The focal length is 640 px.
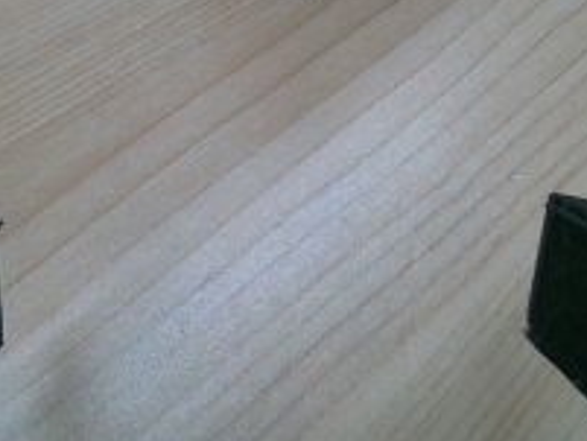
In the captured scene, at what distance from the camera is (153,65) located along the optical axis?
0.528ft

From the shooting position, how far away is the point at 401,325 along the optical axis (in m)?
0.145

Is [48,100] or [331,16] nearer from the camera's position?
[48,100]

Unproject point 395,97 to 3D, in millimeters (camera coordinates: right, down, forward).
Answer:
(26, -32, 168)

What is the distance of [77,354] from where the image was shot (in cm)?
13.1

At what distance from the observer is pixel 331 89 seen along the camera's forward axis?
0.546ft

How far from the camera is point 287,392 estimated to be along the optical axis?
0.445ft

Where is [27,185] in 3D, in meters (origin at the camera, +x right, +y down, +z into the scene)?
(-0.063, -0.008, 0.143)

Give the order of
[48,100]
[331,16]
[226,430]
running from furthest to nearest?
[331,16]
[48,100]
[226,430]

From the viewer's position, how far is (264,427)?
132 mm

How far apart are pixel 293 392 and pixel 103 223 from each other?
0.185ft

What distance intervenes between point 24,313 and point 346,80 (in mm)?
99

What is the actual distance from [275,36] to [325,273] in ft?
0.219

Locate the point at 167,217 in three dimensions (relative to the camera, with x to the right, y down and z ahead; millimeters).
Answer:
(-30, -1, 146)

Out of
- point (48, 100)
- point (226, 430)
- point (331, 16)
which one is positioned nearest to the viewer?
point (226, 430)

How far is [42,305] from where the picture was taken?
0.134 meters

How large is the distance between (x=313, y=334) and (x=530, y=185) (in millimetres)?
66

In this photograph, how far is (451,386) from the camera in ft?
0.466

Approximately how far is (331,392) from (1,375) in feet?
0.228

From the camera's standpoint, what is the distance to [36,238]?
13.9 cm

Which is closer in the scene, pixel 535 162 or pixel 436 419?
pixel 436 419

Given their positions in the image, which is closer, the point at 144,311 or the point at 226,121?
the point at 144,311
